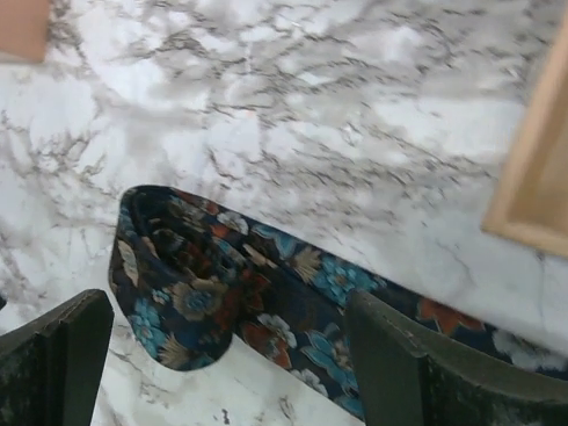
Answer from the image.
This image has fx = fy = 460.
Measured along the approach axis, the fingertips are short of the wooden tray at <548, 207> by 40 mm.
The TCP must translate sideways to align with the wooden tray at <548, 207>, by 125 mm right.
